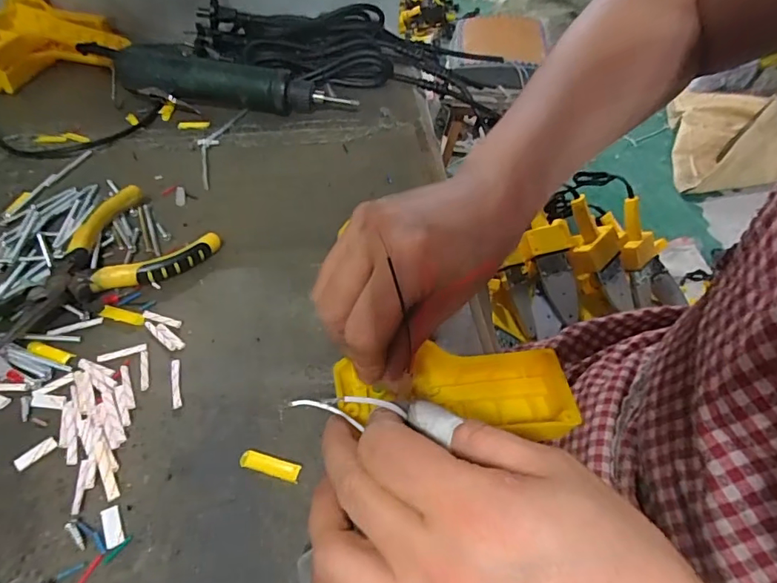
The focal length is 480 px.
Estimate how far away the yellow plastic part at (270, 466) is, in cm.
23.7
